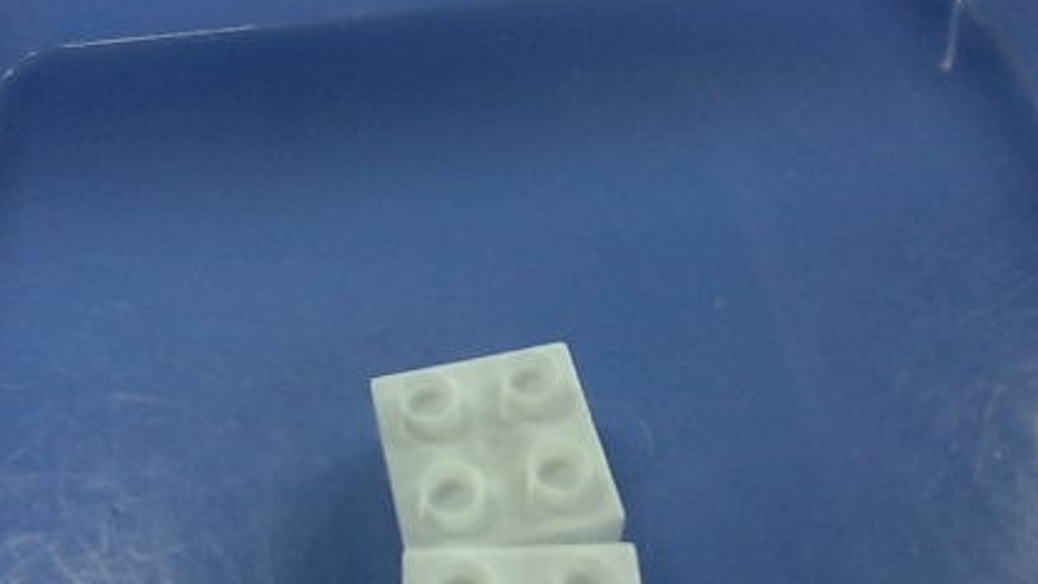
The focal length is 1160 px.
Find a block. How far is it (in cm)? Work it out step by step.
Location: (495, 456)
Opposite edges: (390, 479), (598, 439)
Apparent span = sqrt((598 - 390)^2 + (479 - 439)^2) = 212 px
Physical span ≈ 3.1 cm
Depth = focal length * physical span / apparent span = 1160 * 3.1 / 212 = 17.0 cm
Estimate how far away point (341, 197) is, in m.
0.229
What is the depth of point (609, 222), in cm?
22.5
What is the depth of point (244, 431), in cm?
19.7
